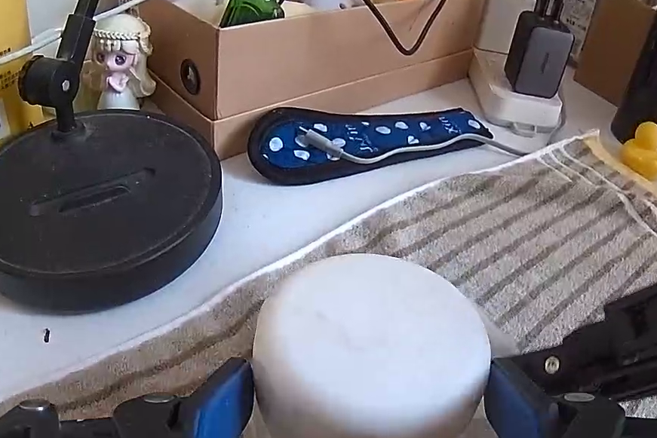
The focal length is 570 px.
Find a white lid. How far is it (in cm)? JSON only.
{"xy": [373, 331], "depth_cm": 12.2}
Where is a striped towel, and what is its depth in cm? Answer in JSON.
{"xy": [565, 222], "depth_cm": 37.3}
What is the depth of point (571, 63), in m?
0.600
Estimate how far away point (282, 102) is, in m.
0.379
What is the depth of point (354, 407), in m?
0.111
